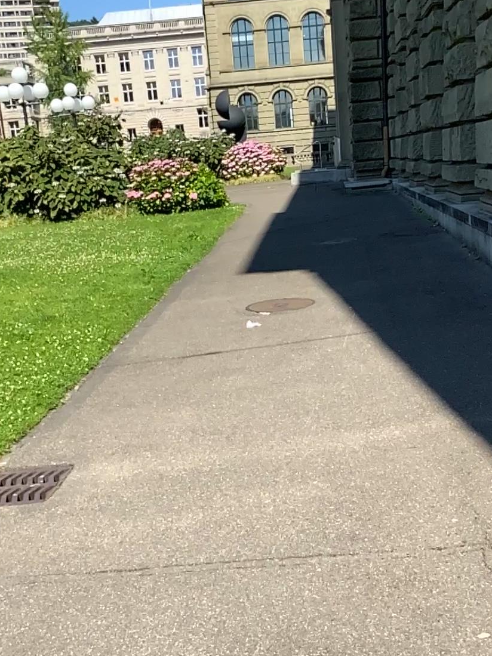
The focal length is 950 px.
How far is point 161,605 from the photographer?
3212 millimetres

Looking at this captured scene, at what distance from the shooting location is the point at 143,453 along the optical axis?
4905 mm

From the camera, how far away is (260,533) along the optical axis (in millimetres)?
3747

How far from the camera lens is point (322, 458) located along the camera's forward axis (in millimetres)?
4537

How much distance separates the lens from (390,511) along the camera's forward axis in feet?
12.5

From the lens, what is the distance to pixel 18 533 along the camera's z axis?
4.02 m
